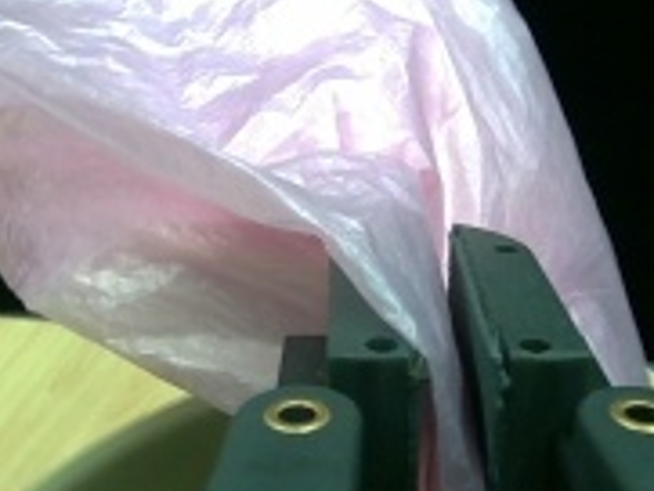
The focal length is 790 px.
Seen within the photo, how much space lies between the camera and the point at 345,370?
0.086m

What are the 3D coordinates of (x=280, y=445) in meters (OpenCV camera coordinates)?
(-0.004, 0.018, 0.071)

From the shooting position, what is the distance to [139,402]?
20.36 inches

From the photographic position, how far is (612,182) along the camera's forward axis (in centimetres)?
112.1

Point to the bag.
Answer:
[323, 193]

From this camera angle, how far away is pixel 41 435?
493 mm

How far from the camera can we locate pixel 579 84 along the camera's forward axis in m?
1.058

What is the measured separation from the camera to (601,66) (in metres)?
1.041

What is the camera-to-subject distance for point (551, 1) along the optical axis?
101.5cm

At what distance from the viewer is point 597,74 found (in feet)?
3.435
